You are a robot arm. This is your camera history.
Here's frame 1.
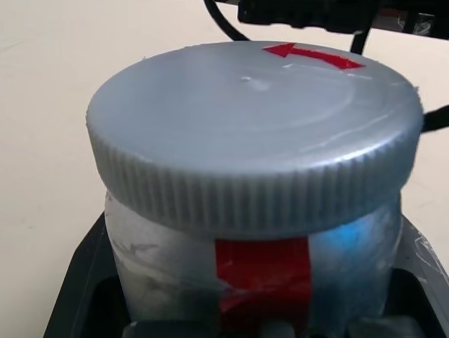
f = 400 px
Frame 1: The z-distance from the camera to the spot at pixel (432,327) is 7.3 centimeters.
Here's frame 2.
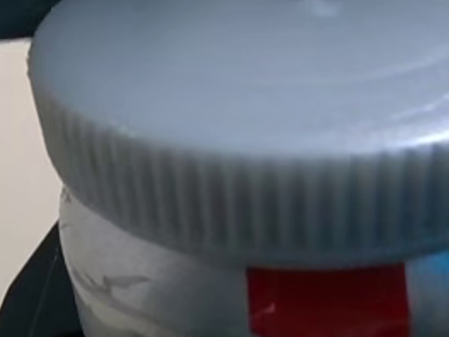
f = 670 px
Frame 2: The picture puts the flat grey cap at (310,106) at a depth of 5.8 centimeters.
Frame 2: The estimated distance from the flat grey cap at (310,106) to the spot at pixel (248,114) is 0.5 centimeters.
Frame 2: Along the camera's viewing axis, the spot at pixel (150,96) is 6.1 centimeters out.
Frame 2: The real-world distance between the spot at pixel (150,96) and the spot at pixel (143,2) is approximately 1.9 centimeters.
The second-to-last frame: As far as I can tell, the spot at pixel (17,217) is 25.2 centimeters from the camera.
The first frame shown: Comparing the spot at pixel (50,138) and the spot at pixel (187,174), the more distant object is the spot at pixel (50,138).
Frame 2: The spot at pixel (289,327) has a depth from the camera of 6.3 centimeters.
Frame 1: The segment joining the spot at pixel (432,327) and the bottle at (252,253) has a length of 3.8 centimeters.
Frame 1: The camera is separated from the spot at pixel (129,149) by 6.0 centimeters.
